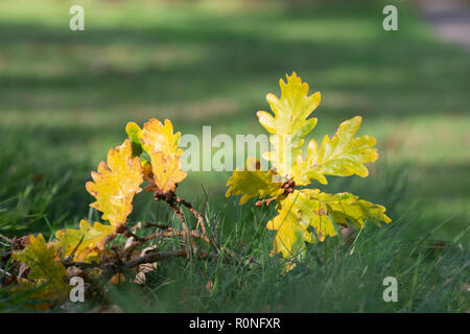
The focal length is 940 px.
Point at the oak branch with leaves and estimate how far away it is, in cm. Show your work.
Pixel: (115, 209)
Edge pixels: (31, 296), (182, 152)
Size in the image = sqrt((182 - 31)^2 + (296 - 152)^2) = 209 px
True size ≈ 19.3 cm
Distance = focal length * true size / size in the image = 940 * 19.3 / 209 = 86.8 cm
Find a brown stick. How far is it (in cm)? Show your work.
Pixel: (193, 212)
Edge pixels: (177, 196), (205, 233)
Size in the image = sqrt((205 - 177)^2 + (233 - 196)^2) = 46 px
True size ≈ 4.3 cm
Distance = focal length * true size / size in the image = 940 * 4.3 / 46 = 87.9 cm
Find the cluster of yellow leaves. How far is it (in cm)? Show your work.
Pixel: (306, 170)
Edge pixels: (291, 74), (319, 239)
Size in the image = sqrt((319 - 291)^2 + (239 - 74)^2) = 167 px
True size ≈ 15.7 cm
Distance = focal length * true size / size in the image = 940 * 15.7 / 167 = 88.4 cm
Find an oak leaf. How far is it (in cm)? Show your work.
Pixel: (116, 184)
Edge pixels: (110, 222), (125, 140)
Size in the image = sqrt((125 - 110)^2 + (222 - 140)^2) = 83 px
True size ≈ 7.7 cm
Distance = focal length * true size / size in the image = 940 * 7.7 / 83 = 87.2 cm
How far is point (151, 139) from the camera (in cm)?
87.3
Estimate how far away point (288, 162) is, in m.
0.880
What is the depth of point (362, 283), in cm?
86.9
